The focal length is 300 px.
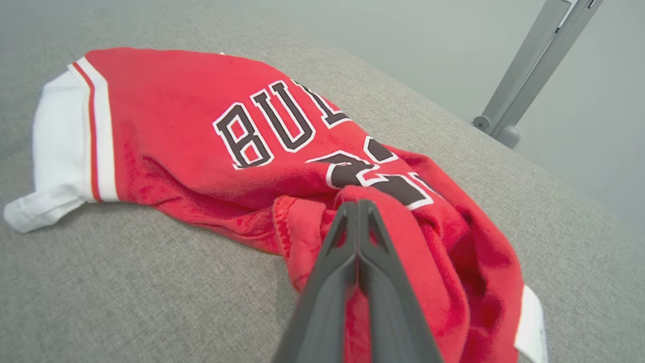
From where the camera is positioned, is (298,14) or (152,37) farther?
(298,14)

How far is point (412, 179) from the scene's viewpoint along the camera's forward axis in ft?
0.493

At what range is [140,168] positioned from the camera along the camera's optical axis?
0.190 m

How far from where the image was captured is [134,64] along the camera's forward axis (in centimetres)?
23.6

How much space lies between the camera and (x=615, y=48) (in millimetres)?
411

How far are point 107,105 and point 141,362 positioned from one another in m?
0.161

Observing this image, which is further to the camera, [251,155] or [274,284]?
[251,155]

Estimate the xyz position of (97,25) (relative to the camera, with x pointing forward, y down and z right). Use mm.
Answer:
(356, -181, -260)

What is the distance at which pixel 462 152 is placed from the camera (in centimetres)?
28.2

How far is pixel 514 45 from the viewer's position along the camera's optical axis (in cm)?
50.0

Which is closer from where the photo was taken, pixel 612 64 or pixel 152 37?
pixel 152 37

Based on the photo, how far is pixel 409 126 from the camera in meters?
0.298

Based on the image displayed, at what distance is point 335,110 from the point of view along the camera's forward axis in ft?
0.696

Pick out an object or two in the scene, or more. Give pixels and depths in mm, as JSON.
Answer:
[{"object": "cloth", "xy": [213, 126], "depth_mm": 208}]

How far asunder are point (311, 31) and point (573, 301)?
44.7 centimetres

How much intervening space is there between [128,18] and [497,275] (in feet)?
1.547

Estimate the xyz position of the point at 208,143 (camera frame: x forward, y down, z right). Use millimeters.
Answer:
(199, -24, -73)

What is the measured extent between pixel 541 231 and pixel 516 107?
0.429 metres
